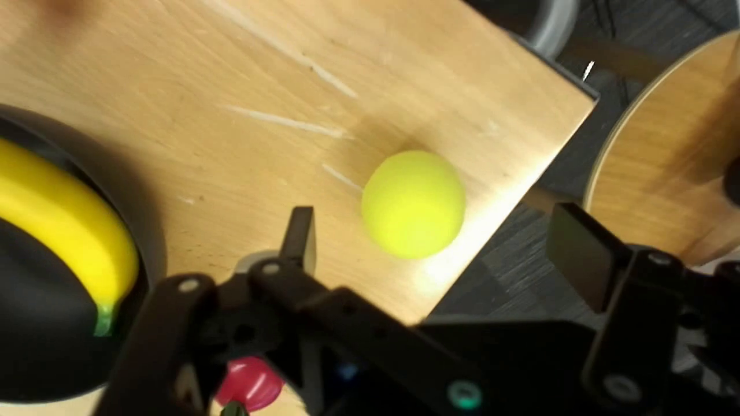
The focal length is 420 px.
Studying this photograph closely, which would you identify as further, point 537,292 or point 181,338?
point 537,292

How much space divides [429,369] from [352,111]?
0.201 meters

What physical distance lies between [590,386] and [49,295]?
33.0cm

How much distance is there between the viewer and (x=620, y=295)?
3.55 inches

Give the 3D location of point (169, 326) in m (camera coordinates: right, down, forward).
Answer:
(-0.042, 0.024, 0.088)

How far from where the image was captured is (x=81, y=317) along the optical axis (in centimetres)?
28.0

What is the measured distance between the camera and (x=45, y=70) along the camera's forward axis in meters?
0.239

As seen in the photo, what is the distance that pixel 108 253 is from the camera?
0.813 ft

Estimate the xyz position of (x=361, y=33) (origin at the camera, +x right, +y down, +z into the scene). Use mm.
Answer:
(-6, -98, 236)

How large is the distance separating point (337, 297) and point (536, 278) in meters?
1.363

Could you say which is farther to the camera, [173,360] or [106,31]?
[106,31]

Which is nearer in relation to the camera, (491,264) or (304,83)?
(304,83)

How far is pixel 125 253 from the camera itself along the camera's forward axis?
0.845ft

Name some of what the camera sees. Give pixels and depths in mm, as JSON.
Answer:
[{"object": "round wooden stool", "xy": [682, 145], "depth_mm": 369}, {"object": "table", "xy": [259, 190], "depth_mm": 269}, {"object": "yellow ball", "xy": [413, 205], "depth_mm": 218}]

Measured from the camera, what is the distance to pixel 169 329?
87mm

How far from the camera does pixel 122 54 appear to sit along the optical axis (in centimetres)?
23.7

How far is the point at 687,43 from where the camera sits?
3.543 ft

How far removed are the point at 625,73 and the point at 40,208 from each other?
2.246ft
